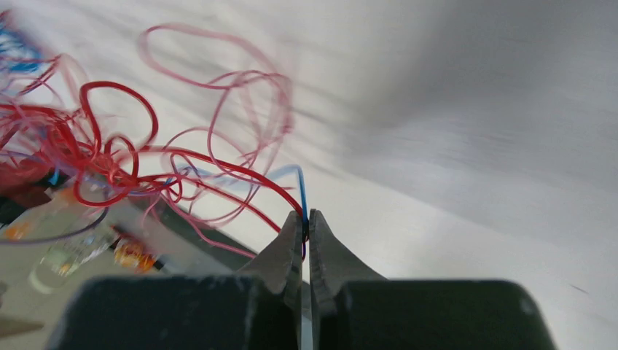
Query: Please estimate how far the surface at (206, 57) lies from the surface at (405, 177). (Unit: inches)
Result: I get 5.1 inches.
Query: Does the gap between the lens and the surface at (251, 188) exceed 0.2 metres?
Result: yes
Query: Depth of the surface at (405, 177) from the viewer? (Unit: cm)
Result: Depth: 15.6 centimetres.
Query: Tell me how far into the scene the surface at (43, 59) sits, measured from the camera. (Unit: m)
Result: It's 0.311 metres away.
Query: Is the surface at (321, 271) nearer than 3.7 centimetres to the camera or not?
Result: no
